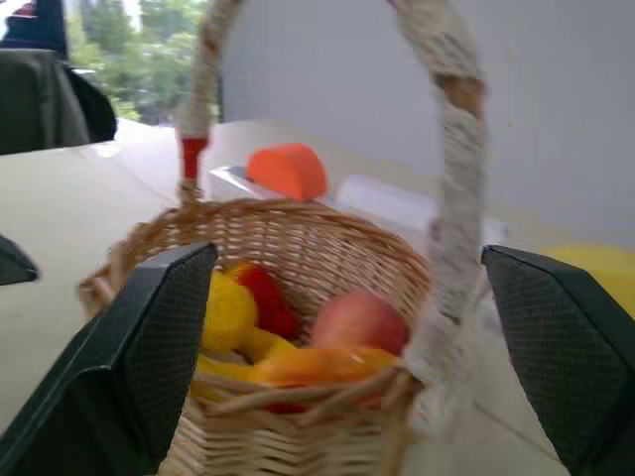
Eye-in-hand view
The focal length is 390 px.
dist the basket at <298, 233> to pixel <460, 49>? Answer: about 20.7 cm
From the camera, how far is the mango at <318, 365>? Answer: about 18.8 cm
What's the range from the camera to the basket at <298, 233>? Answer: about 30.8 cm
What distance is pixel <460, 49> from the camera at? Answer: about 11.6 cm
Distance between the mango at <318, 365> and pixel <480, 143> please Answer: about 12.3 cm
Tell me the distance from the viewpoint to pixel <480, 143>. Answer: about 12.6 cm
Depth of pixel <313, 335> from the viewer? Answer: about 25.5 cm
